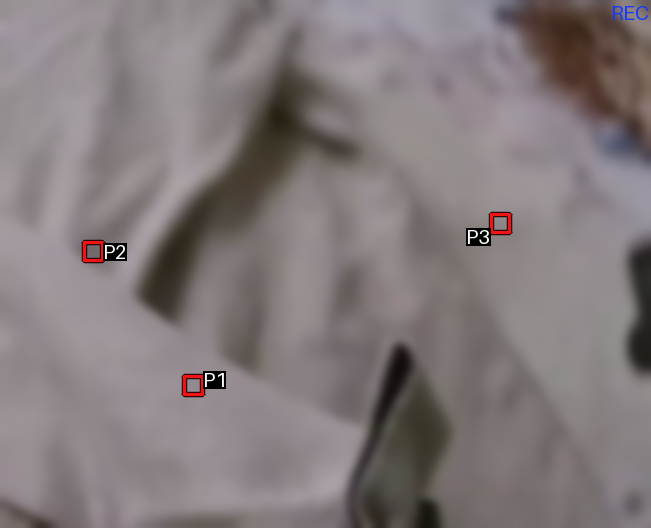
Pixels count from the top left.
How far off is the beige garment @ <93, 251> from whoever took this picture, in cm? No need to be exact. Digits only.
19

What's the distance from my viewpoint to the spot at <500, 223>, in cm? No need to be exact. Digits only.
20

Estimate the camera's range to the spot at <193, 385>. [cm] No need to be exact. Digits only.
16

